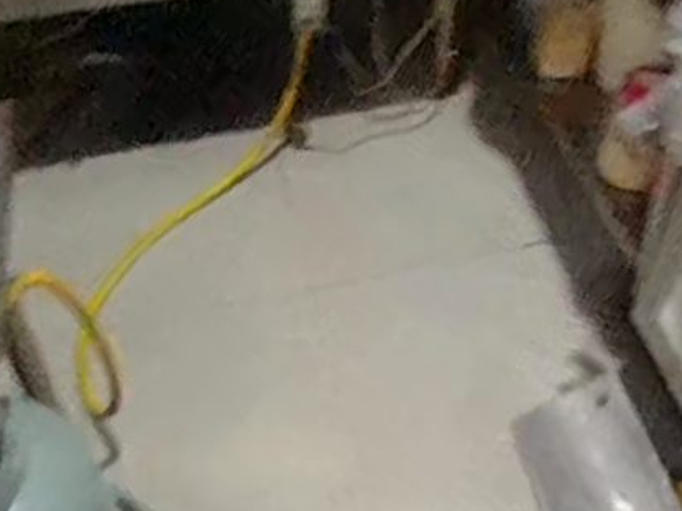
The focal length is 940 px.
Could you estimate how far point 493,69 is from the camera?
2.039 m

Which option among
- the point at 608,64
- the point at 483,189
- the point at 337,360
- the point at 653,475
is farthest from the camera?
the point at 483,189

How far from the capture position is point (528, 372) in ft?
5.699

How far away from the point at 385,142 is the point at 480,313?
558 mm

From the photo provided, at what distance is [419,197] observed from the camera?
7.333ft

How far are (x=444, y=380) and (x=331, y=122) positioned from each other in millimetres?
683

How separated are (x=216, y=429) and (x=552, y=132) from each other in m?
0.997

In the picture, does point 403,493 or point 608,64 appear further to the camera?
point 608,64

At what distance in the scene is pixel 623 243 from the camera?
178.1 cm

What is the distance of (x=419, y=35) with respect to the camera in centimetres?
199.9

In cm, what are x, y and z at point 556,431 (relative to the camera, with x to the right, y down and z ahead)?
(39.6, 32.3, 169.0)

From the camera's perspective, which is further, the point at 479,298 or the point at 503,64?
the point at 503,64

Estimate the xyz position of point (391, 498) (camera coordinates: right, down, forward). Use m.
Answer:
(0.090, 0.431, 1.641)

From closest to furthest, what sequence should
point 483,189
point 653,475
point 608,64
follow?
point 653,475 < point 608,64 < point 483,189

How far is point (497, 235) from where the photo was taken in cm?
221.6

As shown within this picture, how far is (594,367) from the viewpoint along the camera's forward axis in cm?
174.0

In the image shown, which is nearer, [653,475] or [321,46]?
[653,475]

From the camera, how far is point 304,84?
6.702 ft

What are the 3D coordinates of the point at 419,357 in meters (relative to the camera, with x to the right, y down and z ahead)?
(0.150, 0.194, 1.775)

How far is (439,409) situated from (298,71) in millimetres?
775

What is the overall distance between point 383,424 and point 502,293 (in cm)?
35.7

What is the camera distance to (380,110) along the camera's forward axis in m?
2.132

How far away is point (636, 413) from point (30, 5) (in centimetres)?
133.4
